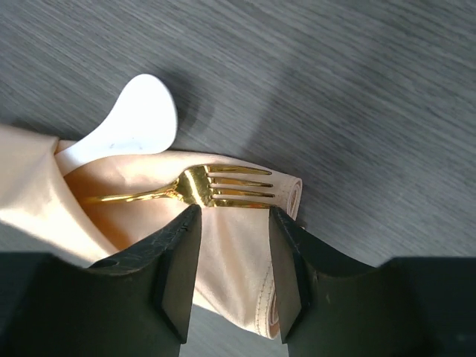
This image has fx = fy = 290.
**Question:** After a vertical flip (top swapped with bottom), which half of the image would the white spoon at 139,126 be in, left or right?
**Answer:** Left.

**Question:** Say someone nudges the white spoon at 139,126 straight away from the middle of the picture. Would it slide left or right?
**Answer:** Left.

